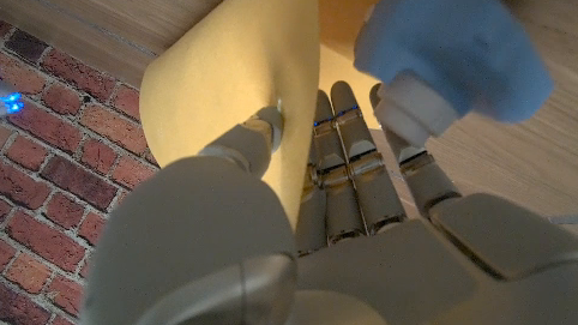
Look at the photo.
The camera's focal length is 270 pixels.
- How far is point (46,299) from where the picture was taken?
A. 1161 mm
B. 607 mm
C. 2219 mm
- B. 607 mm
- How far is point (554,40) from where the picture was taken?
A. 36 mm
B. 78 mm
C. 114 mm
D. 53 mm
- C. 114 mm
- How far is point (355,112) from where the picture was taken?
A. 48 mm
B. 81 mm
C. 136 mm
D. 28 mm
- C. 136 mm
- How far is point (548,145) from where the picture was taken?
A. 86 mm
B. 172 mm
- B. 172 mm
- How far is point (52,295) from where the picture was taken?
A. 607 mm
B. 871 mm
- A. 607 mm
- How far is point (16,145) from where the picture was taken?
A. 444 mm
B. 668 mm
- B. 668 mm
